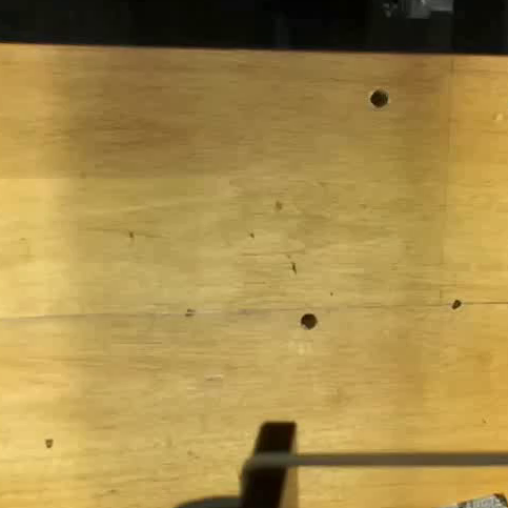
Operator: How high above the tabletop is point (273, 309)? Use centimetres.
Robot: 0.0 cm
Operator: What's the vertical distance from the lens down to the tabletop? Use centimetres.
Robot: 43.9 cm
